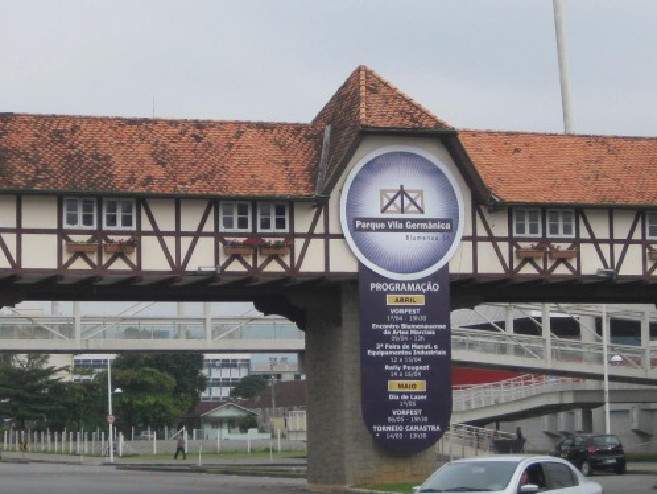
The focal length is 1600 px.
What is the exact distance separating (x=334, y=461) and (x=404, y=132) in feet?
30.7

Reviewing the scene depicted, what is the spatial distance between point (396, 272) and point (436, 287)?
1207mm

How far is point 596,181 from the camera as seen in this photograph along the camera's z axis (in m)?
46.1

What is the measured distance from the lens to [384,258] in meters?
43.0

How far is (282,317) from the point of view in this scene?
48.1 metres

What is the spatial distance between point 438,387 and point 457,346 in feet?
78.3

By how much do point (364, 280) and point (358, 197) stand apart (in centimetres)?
224

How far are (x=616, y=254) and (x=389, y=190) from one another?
23.8 ft

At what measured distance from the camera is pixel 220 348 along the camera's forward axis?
68707mm

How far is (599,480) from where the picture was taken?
54939 millimetres

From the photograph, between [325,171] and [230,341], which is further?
[230,341]

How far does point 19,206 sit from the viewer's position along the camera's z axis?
39788mm

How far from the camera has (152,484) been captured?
53.5 meters

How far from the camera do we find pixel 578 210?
45396mm

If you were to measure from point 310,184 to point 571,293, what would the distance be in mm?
9306

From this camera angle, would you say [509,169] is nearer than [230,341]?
Yes

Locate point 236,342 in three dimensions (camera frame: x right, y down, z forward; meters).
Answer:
(-3.96, 4.13, 69.04)

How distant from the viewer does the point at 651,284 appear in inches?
1816

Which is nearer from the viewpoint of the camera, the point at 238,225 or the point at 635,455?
the point at 238,225

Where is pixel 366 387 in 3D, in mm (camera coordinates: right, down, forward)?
(1012, 3796, 43310)

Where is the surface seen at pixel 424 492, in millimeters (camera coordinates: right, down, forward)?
(1372, 3518, 23088)
